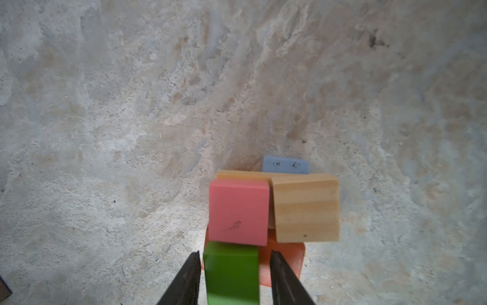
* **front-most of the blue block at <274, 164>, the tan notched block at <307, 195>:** tan notched block
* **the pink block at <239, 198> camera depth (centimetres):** 9
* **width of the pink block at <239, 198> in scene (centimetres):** 3
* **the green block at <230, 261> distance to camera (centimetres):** 9
